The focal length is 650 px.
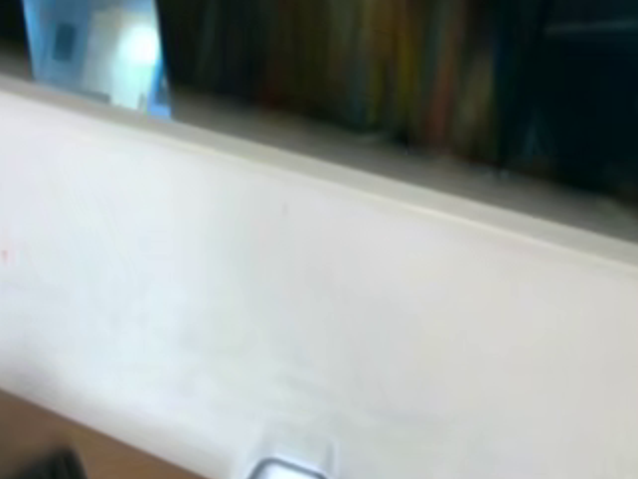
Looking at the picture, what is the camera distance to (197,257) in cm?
72.6

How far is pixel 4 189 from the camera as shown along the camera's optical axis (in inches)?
32.95

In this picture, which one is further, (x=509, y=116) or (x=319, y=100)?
(x=319, y=100)

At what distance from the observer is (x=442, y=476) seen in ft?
2.068

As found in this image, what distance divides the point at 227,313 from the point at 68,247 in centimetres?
22.4

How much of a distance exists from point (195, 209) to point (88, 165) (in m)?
0.151

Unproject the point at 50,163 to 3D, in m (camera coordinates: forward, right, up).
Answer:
(0.803, -0.311, 0.088)

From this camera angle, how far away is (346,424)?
2.194 ft

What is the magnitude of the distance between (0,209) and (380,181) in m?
0.492

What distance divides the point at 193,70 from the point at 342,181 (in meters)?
0.247

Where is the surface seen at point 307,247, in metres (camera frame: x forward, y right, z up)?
(0.670, -0.010, -0.008)

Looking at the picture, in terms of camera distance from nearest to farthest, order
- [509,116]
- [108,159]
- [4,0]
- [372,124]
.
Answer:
[509,116]
[372,124]
[108,159]
[4,0]

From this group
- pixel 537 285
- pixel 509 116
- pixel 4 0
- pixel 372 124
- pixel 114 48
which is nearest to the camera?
pixel 537 285

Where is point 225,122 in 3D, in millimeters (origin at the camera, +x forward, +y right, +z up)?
(758, -103, 133)

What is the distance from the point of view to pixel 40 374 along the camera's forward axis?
83.9 centimetres

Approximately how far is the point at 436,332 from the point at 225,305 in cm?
23.6

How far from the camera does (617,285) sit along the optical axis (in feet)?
1.795

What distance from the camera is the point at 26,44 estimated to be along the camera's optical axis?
0.914 meters

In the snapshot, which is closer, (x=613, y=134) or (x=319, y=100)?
(x=613, y=134)

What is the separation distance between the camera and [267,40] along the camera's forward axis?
724 mm

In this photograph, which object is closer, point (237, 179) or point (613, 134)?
point (613, 134)

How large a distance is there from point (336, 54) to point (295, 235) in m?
0.197

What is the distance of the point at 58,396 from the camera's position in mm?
820
